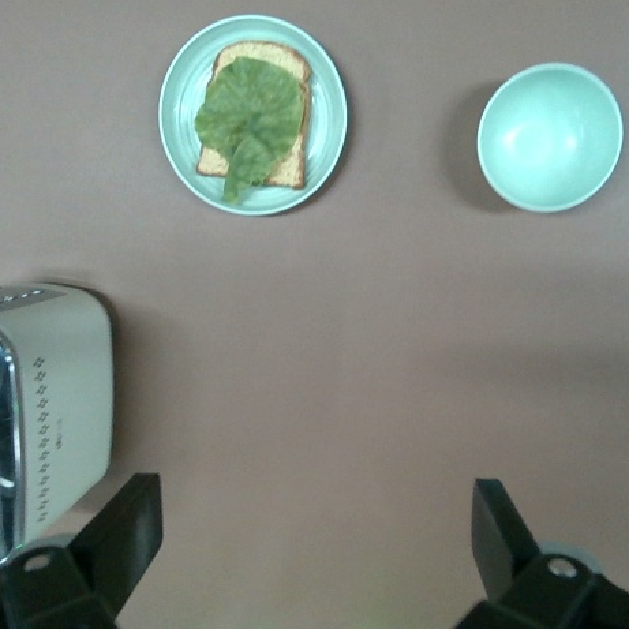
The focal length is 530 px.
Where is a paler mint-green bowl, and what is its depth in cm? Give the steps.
Pixel: (551, 124)
Opposite edges: (500, 87), (600, 186)
Span in the image = sqrt((600 - 500)^2 + (186 - 87)^2) = 141 px
Physical span: about 13.6 cm
Depth = focal length * physical span / span in the image = 530 * 13.6 / 141 = 51.1 cm
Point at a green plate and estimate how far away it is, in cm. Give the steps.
Pixel: (187, 77)
Opposite edges: (252, 15), (252, 214)
Span in the image = 214 - 15 = 199 px
Physical span: about 20.1 cm
Depth = focal length * physical span / span in the image = 530 * 20.1 / 199 = 53.5 cm
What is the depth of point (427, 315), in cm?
59.4
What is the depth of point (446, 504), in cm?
63.2
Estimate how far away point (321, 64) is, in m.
0.541
